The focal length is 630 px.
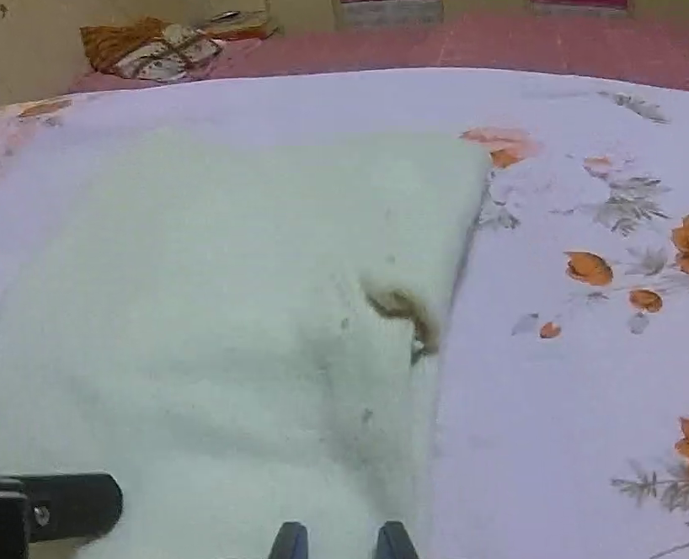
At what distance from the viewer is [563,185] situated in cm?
32.1

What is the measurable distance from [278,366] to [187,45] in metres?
1.848

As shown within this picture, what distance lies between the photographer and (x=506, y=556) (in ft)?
0.506

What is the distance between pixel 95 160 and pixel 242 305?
0.279 m

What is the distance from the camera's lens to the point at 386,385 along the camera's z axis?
0.178m

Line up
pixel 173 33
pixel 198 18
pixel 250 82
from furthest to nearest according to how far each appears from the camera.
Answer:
pixel 198 18, pixel 173 33, pixel 250 82

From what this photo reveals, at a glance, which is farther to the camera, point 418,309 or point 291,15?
point 291,15

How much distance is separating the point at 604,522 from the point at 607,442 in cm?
3.1

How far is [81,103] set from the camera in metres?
0.532

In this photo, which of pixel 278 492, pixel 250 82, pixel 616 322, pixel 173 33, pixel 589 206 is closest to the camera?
pixel 278 492

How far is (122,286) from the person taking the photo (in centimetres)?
22.5

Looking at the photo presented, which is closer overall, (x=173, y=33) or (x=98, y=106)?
(x=98, y=106)

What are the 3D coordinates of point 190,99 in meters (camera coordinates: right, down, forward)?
(-0.126, -0.153, 0.501)

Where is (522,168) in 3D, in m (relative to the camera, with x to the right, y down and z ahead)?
(0.098, -0.064, 0.340)

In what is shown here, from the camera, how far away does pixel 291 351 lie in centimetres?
19.3

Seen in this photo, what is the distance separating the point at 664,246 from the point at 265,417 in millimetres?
204

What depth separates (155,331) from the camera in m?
0.205

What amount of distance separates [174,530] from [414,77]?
16.37 inches

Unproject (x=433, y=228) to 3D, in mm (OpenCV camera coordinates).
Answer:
(33, -20, 238)

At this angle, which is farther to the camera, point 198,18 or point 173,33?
point 198,18

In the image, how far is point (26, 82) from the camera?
147.2 cm

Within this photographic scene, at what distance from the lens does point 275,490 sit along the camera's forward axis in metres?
0.153

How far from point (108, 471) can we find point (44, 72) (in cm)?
169.5
